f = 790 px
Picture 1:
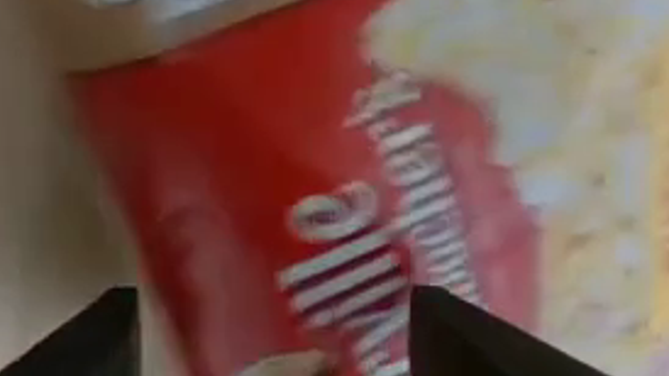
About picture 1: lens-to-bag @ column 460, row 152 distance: 0.119 metres
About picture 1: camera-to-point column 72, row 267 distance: 0.106 metres
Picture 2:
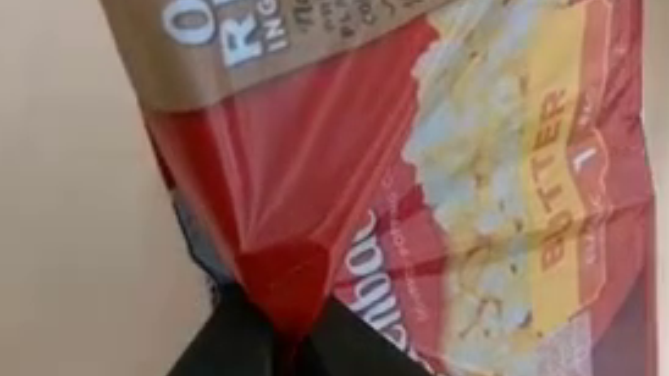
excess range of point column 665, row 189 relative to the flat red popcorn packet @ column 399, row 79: 0.213 metres
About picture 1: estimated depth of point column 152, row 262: 0.107 metres
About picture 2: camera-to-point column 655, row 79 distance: 0.324 metres
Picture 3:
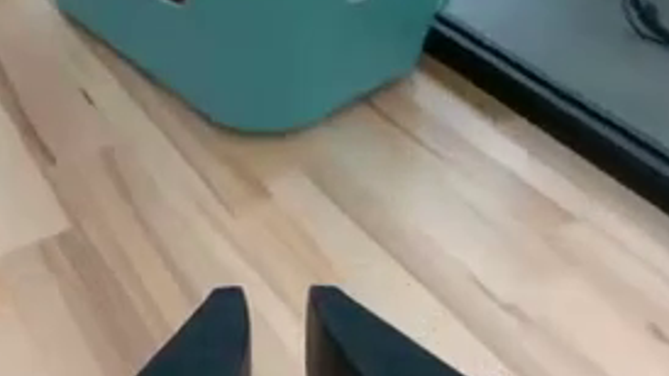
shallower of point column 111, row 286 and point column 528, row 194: point column 111, row 286
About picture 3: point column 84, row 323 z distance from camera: 0.329 metres
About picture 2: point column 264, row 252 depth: 0.096 metres
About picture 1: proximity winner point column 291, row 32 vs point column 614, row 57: point column 291, row 32
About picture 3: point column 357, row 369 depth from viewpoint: 0.081 metres
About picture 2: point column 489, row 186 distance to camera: 0.143 metres
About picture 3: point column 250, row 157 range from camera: 0.420 metres
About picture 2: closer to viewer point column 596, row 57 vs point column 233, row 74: point column 233, row 74
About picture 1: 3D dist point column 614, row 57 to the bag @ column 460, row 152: 0.028 metres
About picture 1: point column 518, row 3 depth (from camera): 0.113 metres
